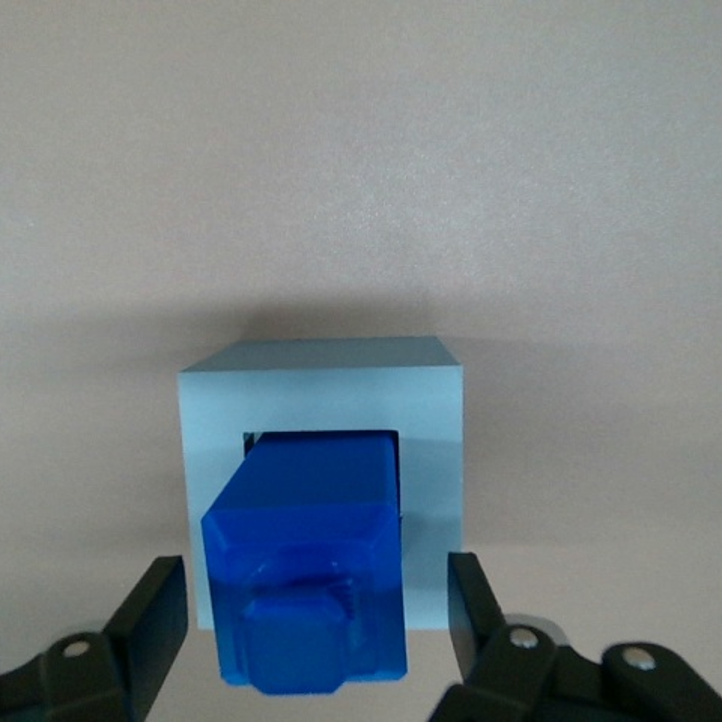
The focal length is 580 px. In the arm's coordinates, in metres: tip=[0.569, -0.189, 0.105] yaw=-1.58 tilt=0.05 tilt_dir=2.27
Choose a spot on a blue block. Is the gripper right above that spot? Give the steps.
Blue block: at (301, 530)
Going straight down, the gripper lands at: (320, 560)
Offset right in the image ≈ -0.002 m
Offset up in the image ≈ 0.019 m
Image right, in the arm's axes = (cos(yaw), sin(yaw)) = (cos(-1.58), sin(-1.58)) = (-0.009, -1.000)
Image up, in the arm's axes = (-sin(yaw), cos(yaw)) = (1.000, -0.009)
Move = offset right * image right + offset up * image up = -0.002 * (-0.009, -1.000) + 0.019 * (1.000, -0.009) = (0.019, 0.002) m
New position = tip + move = (0.569, -0.189) + (0.019, 0.002) = (0.588, -0.187) m
Distance to move = sqrt(0.019^2 + 0.002^2) = 0.019 m
Lined up (within 0.02 m)? 0.019 < 0.02, so yes
